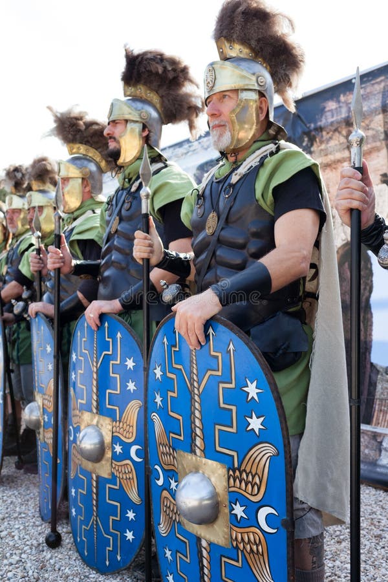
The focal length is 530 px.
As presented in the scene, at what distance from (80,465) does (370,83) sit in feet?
10.5

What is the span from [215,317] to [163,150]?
14.1 feet

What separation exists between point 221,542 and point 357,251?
42.0 inches

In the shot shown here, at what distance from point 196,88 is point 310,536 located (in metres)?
2.57

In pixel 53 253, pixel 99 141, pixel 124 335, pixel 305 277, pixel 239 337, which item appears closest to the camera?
pixel 239 337

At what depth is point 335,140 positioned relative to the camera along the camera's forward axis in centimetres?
412

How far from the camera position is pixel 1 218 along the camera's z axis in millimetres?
5953

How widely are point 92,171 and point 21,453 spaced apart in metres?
2.71

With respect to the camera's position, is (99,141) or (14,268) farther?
(14,268)

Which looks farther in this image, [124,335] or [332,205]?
[332,205]

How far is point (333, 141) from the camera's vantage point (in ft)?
13.5

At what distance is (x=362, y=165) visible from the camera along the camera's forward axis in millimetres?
1668

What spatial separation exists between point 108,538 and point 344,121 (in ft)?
10.8

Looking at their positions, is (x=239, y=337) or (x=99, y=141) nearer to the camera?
(x=239, y=337)

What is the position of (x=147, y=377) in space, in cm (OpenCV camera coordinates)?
(-19, 36, 220)

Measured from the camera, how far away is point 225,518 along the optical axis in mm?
1772

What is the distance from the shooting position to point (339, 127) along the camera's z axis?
4.08m

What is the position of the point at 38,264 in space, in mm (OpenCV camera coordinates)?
(-1068, -184, 3637)

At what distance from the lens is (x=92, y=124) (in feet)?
13.4

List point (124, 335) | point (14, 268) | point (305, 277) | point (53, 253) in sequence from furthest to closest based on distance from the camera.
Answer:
point (14, 268) > point (53, 253) > point (124, 335) > point (305, 277)

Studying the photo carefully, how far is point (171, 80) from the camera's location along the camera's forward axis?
3238 millimetres

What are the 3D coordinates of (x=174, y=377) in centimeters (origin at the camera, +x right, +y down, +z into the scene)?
(-7, 32, 198)

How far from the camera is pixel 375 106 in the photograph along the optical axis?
3773mm
